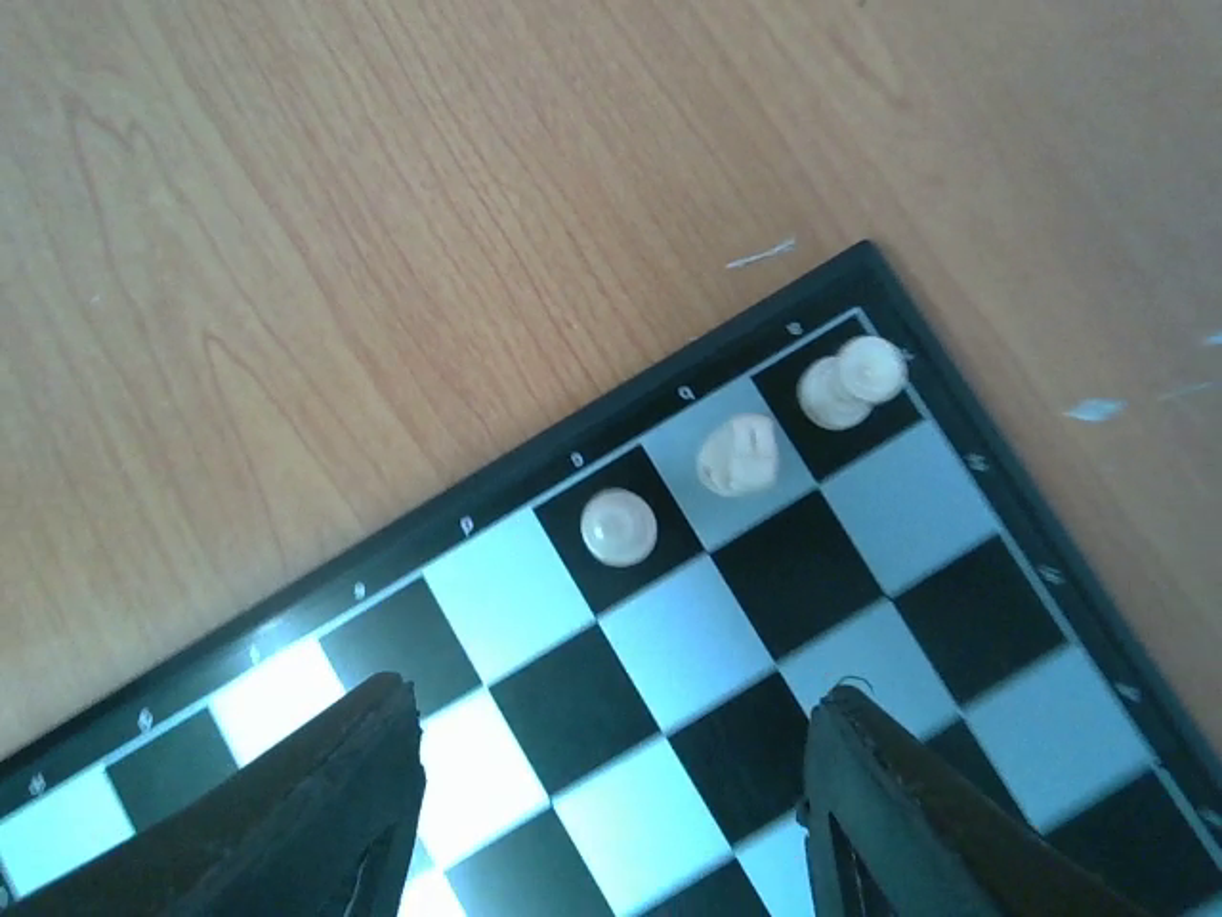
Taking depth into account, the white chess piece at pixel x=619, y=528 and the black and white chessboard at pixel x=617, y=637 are 1.1 inches apart.
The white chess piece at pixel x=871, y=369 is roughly 0.5 inches across.
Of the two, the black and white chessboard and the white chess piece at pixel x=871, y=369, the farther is the black and white chessboard.
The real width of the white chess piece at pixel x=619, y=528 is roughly 0.7 inches.
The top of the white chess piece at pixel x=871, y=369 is 1.9 inches above the table.
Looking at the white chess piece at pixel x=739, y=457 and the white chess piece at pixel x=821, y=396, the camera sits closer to the white chess piece at pixel x=739, y=457.
